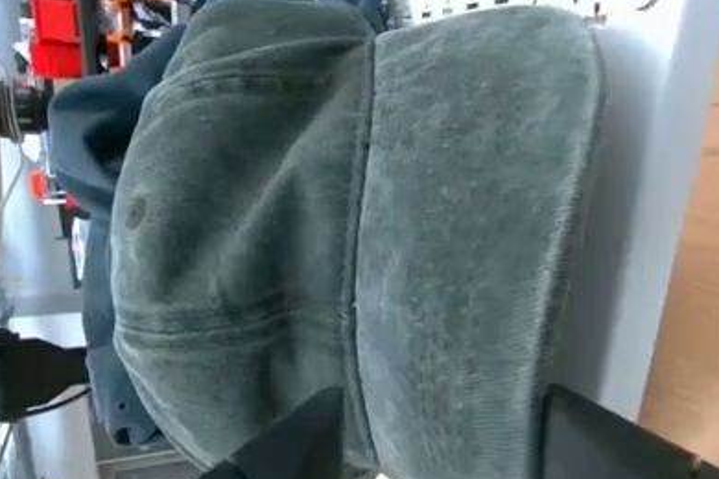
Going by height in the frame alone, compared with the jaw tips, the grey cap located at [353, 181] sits higher.
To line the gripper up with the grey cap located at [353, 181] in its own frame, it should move 17 mm to the left and 33 mm up.
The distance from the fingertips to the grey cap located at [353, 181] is 66 mm.
